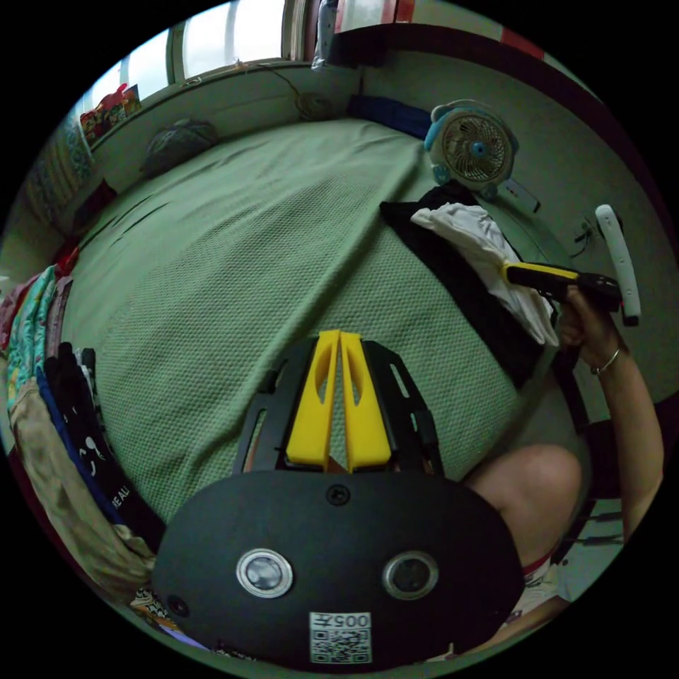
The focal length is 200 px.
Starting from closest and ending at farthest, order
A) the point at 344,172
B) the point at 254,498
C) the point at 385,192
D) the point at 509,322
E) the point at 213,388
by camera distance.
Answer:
the point at 254,498
the point at 213,388
the point at 509,322
the point at 385,192
the point at 344,172

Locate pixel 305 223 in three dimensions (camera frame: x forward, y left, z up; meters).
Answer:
(0.318, 0.067, 0.223)

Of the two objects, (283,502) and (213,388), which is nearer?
(283,502)

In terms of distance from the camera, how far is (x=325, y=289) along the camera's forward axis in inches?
10.13

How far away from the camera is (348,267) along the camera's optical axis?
275mm

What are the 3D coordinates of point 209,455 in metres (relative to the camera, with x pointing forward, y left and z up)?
(0.189, 0.164, -0.135)

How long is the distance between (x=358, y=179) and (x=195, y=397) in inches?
21.20

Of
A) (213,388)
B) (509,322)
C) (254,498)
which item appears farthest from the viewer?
(509,322)

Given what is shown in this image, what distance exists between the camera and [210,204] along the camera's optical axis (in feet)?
1.087

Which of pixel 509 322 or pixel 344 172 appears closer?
pixel 509 322

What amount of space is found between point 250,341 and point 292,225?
0.224m

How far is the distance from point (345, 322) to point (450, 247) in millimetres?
232

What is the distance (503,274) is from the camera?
0.806 feet

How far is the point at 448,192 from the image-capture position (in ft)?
1.115

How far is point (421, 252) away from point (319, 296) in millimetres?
185

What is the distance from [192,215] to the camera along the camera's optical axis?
1.044 ft

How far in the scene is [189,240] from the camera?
28.8 centimetres

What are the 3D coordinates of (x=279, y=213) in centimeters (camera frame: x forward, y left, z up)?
(31.3, 11.8, 24.8)

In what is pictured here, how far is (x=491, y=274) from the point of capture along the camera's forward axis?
0.859ft

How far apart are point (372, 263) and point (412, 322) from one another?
0.109 meters

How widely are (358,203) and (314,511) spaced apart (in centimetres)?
44.4

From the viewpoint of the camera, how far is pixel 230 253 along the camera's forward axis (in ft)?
0.911

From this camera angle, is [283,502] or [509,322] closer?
[283,502]
